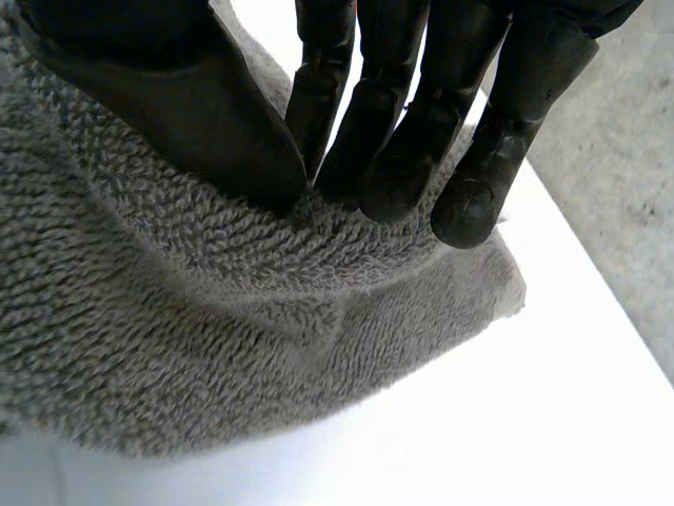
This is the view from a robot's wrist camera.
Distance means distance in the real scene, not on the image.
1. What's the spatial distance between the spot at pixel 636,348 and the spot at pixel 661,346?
approximately 0.039 metres
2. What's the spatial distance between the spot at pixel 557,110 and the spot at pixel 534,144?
approximately 0.046 metres
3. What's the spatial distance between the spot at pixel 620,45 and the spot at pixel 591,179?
approximately 0.143 metres
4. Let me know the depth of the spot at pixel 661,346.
approximately 0.449 metres
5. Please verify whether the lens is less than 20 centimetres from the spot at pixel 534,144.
no
